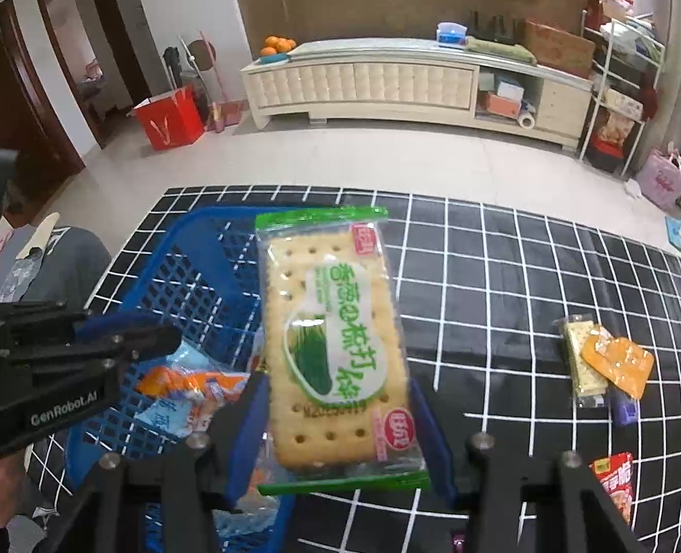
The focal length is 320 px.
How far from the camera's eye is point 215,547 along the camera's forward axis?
0.043 m

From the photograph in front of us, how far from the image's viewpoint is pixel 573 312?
29.4 cm

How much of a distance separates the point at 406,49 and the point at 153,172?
59.04 inches

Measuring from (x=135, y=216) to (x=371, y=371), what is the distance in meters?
1.604

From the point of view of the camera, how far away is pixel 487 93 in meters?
1.212

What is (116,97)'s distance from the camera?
2.643 m

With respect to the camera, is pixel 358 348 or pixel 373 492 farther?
pixel 373 492

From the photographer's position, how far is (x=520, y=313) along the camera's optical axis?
30.4 cm

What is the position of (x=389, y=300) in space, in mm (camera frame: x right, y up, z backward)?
(21, -10, -131)

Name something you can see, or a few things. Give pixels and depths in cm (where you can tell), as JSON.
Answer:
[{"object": "red packet", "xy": [615, 480]}, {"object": "orange pouch", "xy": [607, 361], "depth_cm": 22.9}, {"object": "mat", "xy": [519, 283], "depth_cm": 32.7}, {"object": "green-edged cracker pack", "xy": [333, 340], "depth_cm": 12.1}, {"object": "basket", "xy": [194, 222], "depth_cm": 26.4}, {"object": "orange packet", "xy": [189, 387], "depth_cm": 22.6}]

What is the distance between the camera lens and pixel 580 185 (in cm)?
108.9

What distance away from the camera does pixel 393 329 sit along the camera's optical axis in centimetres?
12.4

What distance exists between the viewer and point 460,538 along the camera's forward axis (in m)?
0.181

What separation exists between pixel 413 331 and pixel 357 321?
19.9 centimetres

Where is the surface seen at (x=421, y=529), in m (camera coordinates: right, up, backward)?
(0.067, -0.206, -0.192)

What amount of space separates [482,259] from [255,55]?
6.367 feet

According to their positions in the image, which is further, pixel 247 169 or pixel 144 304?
pixel 247 169

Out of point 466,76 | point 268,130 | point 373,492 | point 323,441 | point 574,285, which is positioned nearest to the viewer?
point 323,441
